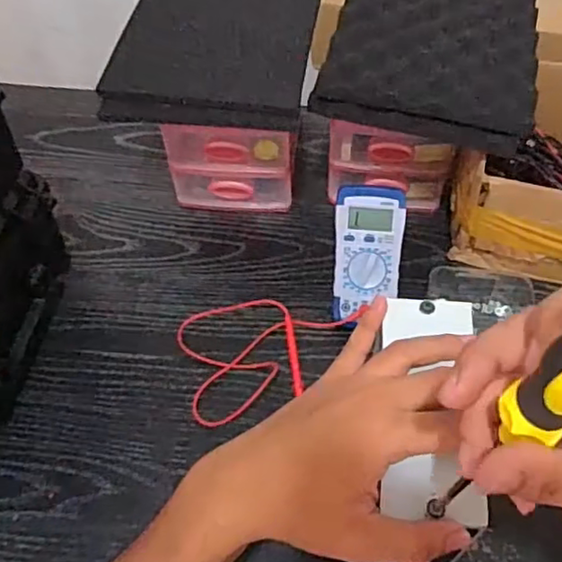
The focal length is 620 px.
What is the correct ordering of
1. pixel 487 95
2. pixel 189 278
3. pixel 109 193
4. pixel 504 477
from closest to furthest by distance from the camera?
pixel 504 477, pixel 487 95, pixel 189 278, pixel 109 193

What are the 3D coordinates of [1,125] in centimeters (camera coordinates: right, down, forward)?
(-22.1, -12.4, 51.8)

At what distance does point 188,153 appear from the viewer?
669mm

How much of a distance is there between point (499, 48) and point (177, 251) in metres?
0.394

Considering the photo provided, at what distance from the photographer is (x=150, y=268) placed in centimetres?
68.0

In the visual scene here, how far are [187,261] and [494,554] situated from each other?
417 millimetres

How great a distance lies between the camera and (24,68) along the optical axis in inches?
56.51

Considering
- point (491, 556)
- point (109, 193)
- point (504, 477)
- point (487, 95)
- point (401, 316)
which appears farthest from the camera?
point (109, 193)

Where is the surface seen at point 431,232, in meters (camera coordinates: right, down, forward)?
(0.176, -0.057, 0.706)

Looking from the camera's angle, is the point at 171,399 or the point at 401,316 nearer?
the point at 401,316

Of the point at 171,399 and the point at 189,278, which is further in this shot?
the point at 189,278

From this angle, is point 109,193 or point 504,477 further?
point 109,193

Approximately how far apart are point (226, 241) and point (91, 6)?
958mm

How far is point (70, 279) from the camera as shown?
0.673 meters

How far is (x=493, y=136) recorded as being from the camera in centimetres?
54.0

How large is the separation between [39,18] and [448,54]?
1.116m

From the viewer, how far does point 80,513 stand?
54.6cm

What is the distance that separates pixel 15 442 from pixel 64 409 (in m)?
0.046

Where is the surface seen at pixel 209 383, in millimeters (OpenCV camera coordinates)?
(-67, 98, 598)

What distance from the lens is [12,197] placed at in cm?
56.6

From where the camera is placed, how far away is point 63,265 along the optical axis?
0.676 metres

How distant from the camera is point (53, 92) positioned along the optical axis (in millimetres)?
781

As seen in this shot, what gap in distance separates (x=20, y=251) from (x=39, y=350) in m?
0.097
